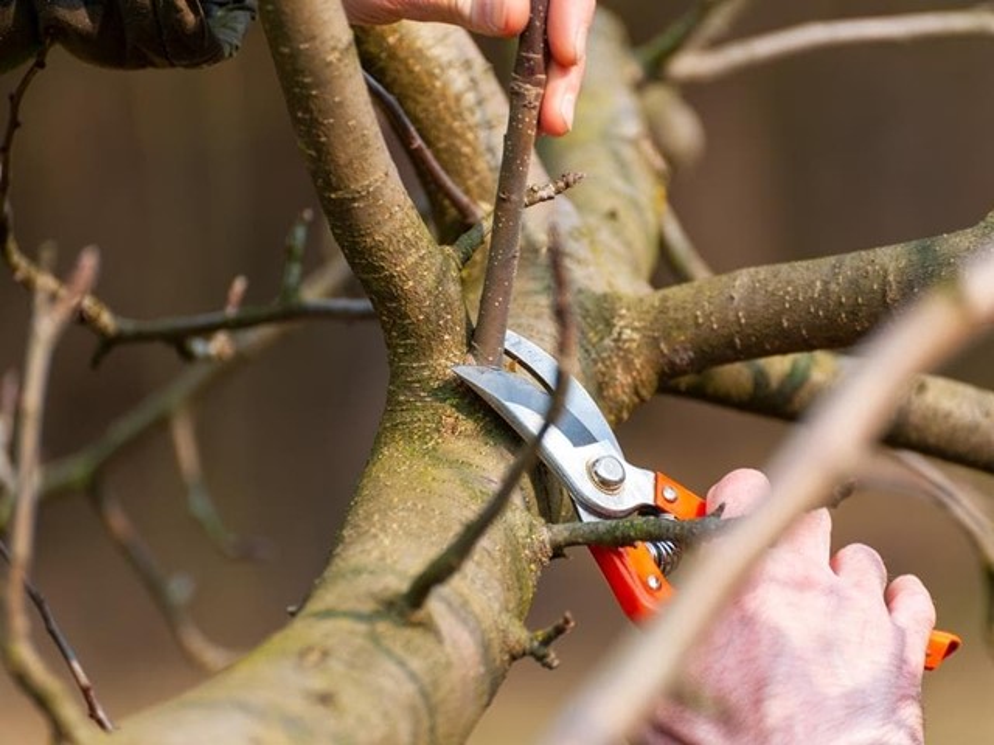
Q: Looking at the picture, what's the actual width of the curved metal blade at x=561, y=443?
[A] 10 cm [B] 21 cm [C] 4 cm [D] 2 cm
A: D
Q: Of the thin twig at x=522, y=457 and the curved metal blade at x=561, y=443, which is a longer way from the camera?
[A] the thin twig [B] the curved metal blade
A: B
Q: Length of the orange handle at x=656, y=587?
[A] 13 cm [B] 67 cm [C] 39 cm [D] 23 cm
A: A
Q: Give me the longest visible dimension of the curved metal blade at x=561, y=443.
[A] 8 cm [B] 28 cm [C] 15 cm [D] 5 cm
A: A
